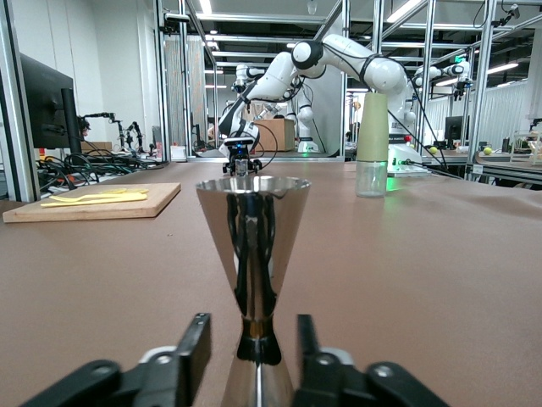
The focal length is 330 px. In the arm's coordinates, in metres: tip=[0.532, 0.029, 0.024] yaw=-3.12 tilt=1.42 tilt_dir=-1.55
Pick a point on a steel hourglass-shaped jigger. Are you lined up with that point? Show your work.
Steel hourglass-shaped jigger: at (254, 246)
Going straight down, the gripper lands at: (255, 395)
Gap right in the picture: about 0.004 m
Gap up in the picture: about -0.026 m (measured parallel to the ground, though from here the point appears above the landing spot)
Picture right, in the arm's axes = (cos(yaw), sin(yaw)) = (cos(-3.12), sin(-3.12)) = (-1.000, -0.022)
Picture up, in the arm's axes = (-sin(yaw), cos(yaw)) = (0.022, -1.000)
Move = gap right * picture right + gap up * picture up = 0.004 * (-1.000, -0.022) + (-0.026) * (0.022, -1.000) = (-0.005, 0.026) m
New position = tip + move = (0.532, 0.029) + (-0.005, 0.026) = (0.527, 0.055) m
Length of the move = sqrt((-0.005)^2 + 0.026^2) = 0.026 m
Lined up (within 0.02 m)? 0.026 >= 0.02, so no
